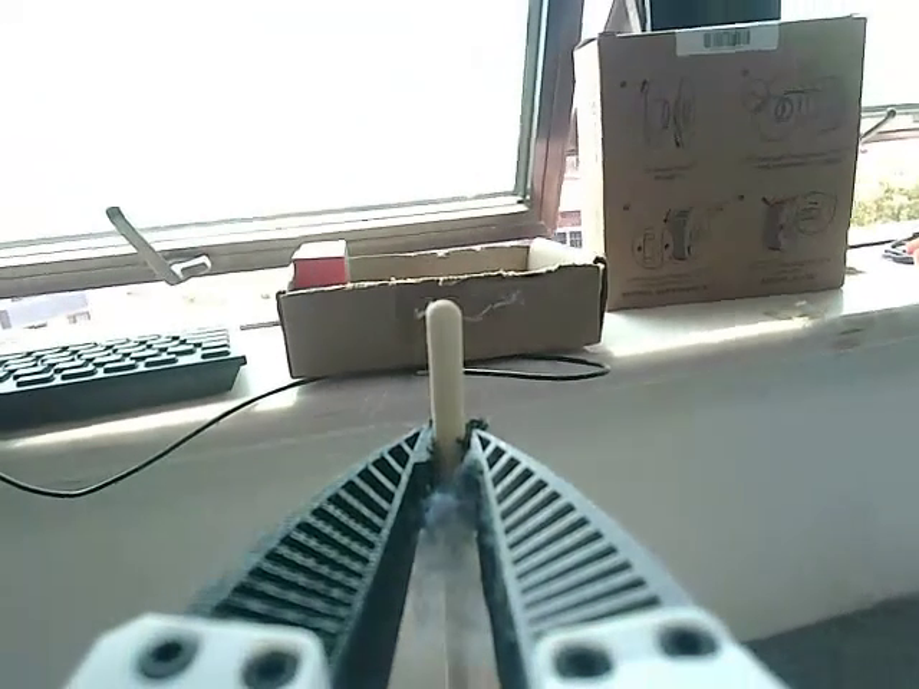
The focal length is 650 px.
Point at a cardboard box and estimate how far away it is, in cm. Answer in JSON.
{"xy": [720, 129], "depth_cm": 44.6}
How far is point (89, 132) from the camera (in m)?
0.604
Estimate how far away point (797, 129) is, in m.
0.454
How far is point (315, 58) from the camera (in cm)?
62.6
